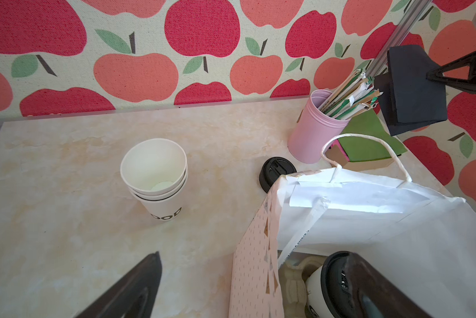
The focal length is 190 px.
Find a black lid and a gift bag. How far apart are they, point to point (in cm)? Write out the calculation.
Black lid: at (277, 167), depth ≈ 45.4 cm
Gift bag: at (417, 232), depth ≈ 24.2 cm
Gap in the image plane ≈ 16.3 cm
Depth gap = 45.4 - 24.2 = 21.2 cm
Distance = sqrt(gap in the image plane^2 + depth gap^2) = sqrt(16.3^2 + 21.2^2) = 26.7 cm
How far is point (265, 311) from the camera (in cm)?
13.7
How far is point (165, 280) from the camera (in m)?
0.322
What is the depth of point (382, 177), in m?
0.195
